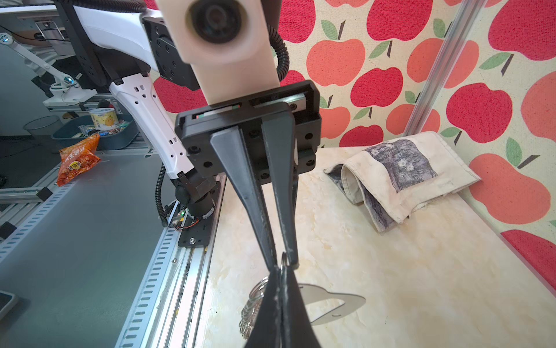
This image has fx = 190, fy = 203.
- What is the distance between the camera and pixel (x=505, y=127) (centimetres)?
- ~49.1 centimetres
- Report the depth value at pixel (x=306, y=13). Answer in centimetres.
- ~53.9 centimetres
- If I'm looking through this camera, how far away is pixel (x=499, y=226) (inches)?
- ~20.1 inches
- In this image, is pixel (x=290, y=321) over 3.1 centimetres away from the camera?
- Yes
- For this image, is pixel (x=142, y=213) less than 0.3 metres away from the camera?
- No
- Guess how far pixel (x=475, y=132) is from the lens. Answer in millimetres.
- ~563 millimetres
